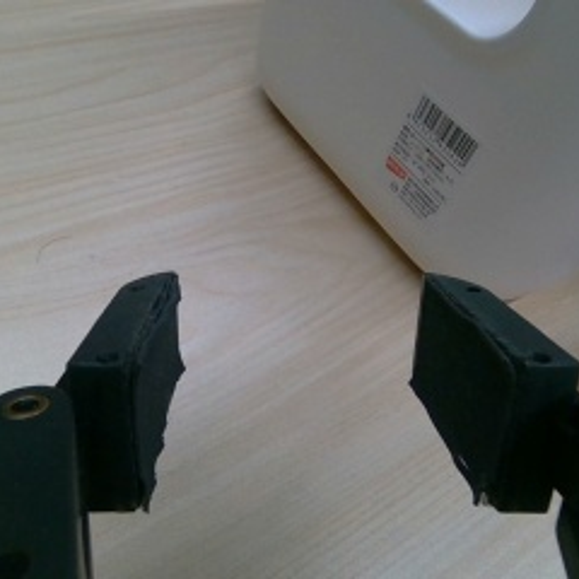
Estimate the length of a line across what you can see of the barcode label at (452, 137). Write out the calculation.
True size ~ 2.3 cm
Opposite edges: (421, 106), (472, 157)
Size in pixels = sqrt((472 - 421)**2 + (157 - 106)**2) = 72 px
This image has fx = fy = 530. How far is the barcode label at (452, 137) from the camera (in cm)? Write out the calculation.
Distance from the camera = focal length * true size / size in pixels = 530 * 2.3 / 72 = 16.9 cm
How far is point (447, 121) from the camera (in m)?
0.156
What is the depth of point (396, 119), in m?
0.172
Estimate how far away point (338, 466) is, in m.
0.155
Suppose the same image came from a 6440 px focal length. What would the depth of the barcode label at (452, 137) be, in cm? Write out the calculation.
Distance from the camera = focal length * true size / size in pixels = 6440 * 2.3 / 72 = 205.7 cm
